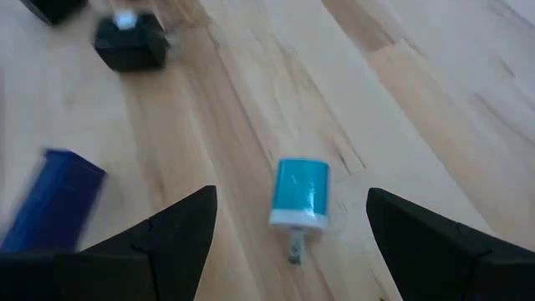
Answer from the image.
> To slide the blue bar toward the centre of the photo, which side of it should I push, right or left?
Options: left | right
left
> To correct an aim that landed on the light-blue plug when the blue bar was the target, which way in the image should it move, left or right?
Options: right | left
left
